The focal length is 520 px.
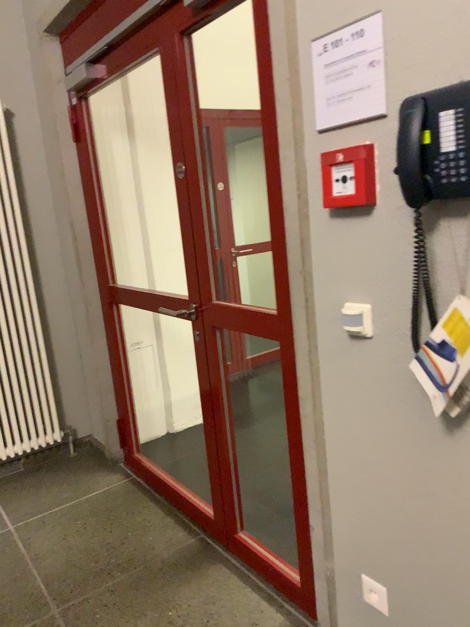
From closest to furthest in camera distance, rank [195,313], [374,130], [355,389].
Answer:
[374,130]
[355,389]
[195,313]

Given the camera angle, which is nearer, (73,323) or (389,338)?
(389,338)

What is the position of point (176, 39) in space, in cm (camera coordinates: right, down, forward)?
(-20, -94, 183)

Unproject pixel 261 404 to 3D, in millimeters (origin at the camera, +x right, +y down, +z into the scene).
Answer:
(204, 711, 3779)

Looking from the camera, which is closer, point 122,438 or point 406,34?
point 406,34

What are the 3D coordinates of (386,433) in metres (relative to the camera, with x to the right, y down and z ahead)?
(0.38, 0.32, 1.30)

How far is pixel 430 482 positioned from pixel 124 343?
2270 mm

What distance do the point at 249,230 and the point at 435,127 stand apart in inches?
141

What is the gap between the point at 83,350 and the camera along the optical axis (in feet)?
10.7

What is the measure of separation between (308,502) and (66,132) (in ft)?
7.57

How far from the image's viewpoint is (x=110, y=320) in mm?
2869

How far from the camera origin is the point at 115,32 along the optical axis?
2.11 m

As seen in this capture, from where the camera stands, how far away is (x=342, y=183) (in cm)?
123

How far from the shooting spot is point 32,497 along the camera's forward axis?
281 cm

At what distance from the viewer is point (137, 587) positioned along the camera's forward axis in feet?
6.71

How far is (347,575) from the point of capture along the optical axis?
1523 millimetres

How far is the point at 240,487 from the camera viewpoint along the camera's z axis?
2.70 meters

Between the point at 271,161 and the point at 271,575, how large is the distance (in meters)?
1.51

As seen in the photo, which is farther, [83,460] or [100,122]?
[83,460]

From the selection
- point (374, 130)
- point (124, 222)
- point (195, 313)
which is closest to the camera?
point (374, 130)

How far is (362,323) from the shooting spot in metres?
1.28

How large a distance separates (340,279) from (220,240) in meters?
0.76

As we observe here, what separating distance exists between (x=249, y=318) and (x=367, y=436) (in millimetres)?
614
